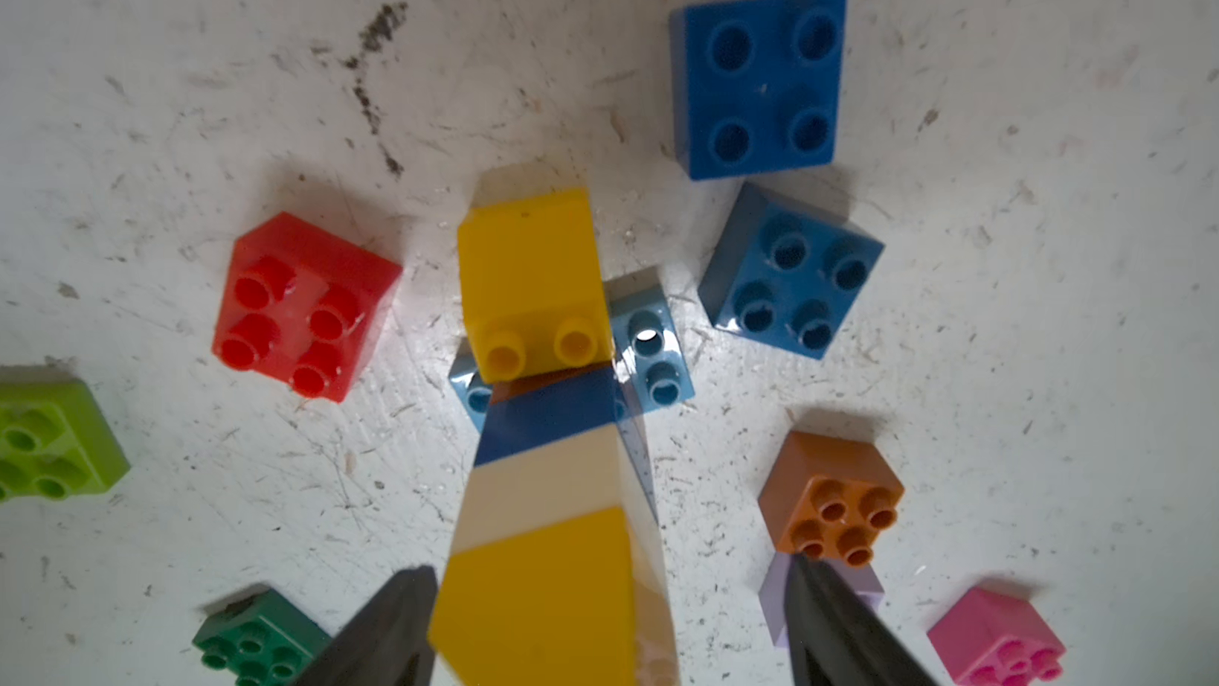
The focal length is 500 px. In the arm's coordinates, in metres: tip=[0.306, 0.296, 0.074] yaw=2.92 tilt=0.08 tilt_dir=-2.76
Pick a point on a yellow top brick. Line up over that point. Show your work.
Yellow top brick: pixel (542, 620)
Going straight down, the gripper lands at: (593, 394)
Offset right in the image: about -0.010 m
Offset up in the image: about 0.019 m (as if seen from straight overhead; perspective puts the point's pixel below the landing spot)
Image right, in the arm's axes = (cos(yaw), sin(yaw)) = (cos(2.92), sin(2.92)) = (-0.976, 0.220)
Image up, in the arm's axes = (-sin(yaw), cos(yaw)) = (-0.220, -0.976)
Move = offset right * image right + offset up * image up = -0.010 * (-0.976, 0.220) + 0.019 * (-0.220, -0.976) = (0.006, -0.021) m
New position = tip + move = (0.306, 0.296) + (0.006, -0.021) = (0.312, 0.275) m
Distance to move = sqrt(0.006^2 + (-0.021)^2) = 0.022 m
Lined up already (within 0.02 m)? 0.022 >= 0.02, so no
